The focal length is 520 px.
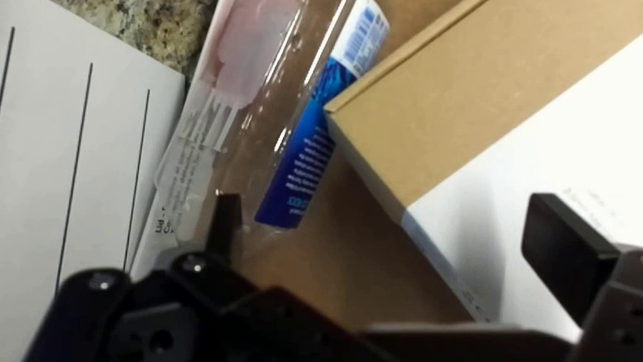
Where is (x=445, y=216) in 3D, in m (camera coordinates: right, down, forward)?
(0.046, 0.013, 0.201)

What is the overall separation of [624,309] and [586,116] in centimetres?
12.0

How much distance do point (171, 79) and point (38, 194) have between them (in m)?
0.109

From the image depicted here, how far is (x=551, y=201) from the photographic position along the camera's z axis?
0.152 metres

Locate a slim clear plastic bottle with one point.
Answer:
(278, 77)

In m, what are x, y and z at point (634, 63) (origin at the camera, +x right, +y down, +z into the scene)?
(0.114, -0.043, 0.198)

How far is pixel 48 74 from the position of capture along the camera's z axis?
0.699ft

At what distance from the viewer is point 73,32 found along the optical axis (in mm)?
226

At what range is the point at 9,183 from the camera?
0.199 meters

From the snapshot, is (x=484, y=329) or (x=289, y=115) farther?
(x=289, y=115)

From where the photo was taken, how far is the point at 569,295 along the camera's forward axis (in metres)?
0.140

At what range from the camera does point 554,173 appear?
0.647 ft

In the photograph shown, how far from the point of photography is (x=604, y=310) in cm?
9.6

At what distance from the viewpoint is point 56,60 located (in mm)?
217

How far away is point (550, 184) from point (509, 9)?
0.072 meters

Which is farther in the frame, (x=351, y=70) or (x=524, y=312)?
(x=351, y=70)

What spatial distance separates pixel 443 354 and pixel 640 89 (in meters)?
0.153

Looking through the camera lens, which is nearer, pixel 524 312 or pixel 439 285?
pixel 524 312
